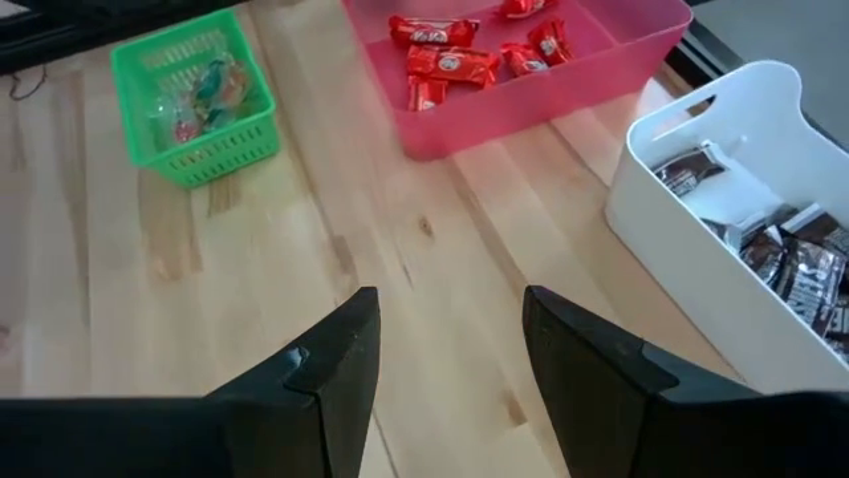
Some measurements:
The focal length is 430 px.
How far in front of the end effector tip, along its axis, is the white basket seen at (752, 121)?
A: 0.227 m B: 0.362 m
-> A
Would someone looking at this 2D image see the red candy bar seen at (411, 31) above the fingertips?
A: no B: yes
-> B
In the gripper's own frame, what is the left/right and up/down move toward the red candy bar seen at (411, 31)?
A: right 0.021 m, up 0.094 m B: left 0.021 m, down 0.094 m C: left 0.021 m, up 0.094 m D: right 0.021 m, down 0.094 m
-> C
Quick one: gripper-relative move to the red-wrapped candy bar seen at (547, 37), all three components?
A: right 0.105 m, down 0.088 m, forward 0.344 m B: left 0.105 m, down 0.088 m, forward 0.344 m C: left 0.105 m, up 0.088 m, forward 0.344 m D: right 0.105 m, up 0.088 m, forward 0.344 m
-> D
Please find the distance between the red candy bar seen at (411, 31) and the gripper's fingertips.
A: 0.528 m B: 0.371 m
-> B
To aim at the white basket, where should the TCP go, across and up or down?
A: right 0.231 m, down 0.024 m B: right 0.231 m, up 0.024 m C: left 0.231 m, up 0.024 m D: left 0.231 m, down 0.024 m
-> B
